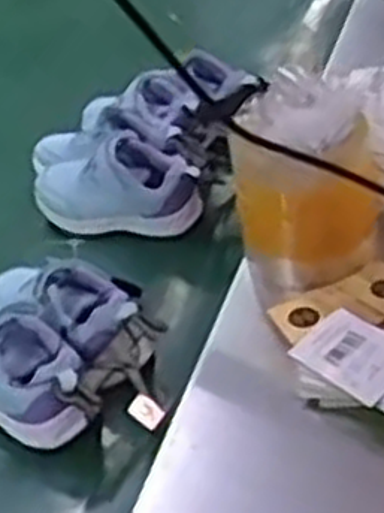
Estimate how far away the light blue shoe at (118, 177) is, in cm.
96.7
